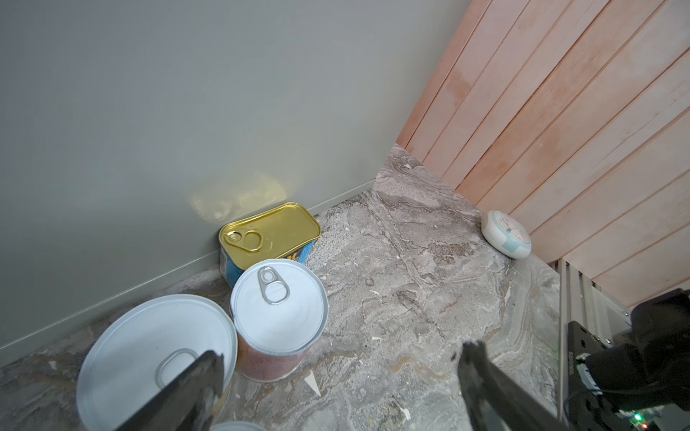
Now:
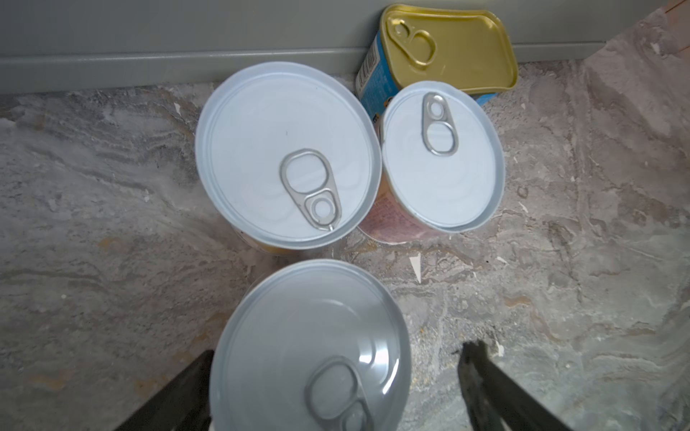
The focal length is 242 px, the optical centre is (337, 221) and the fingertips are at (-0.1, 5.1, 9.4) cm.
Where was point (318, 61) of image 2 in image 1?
[184, 270]
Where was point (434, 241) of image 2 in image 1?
[319, 353]
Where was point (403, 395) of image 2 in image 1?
out of view
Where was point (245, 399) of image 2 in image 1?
out of view
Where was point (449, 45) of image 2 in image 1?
[271, 230]
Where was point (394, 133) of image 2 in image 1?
[242, 305]
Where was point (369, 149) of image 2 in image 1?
[225, 325]
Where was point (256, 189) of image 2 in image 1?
[136, 404]
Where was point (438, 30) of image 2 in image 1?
[261, 225]
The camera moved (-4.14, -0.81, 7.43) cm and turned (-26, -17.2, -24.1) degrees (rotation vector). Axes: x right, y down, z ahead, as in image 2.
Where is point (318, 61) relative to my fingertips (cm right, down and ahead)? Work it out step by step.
Match in image 1: (184, 270)
Lens distortion: small, but non-square pixels can throw off triangulation
Depth ≈ 16.5 cm
Right of the camera ≈ -1.3 cm
Down from the camera ≈ -10.2 cm
Offset = (right, down, depth) - fingertips = (-1.3, -10.2, 16.5) - (-0.1, 5.1, 9.4) = (-1.2, -15.3, 7.1) cm
If I closed now, would that point be between the fingertips? no
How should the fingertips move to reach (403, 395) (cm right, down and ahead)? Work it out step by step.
Match in image 1: out of view, so can't triangulate
Depth ≈ 9.6 cm
Right of the camera ≈ 2.6 cm
Down from the camera ≈ 6.5 cm
Offset = (right, down, depth) - fingertips = (2.6, 6.5, 9.6) - (-0.1, 5.1, 9.4) = (2.7, 1.4, 0.2) cm
If I closed now, would that point be between the fingertips? maybe
